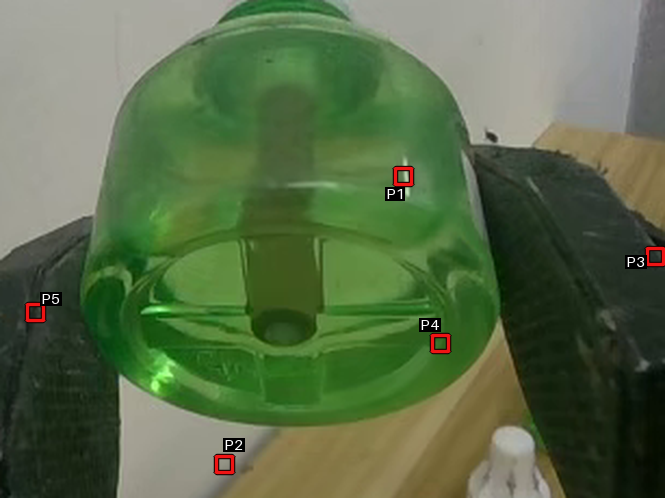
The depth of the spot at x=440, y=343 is 94 mm.
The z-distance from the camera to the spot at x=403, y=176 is 83 mm.
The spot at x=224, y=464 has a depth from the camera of 357 mm.
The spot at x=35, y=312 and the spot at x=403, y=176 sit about 37 mm from each other.
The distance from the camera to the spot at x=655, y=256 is 76 mm.
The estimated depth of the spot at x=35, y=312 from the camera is 78 mm.
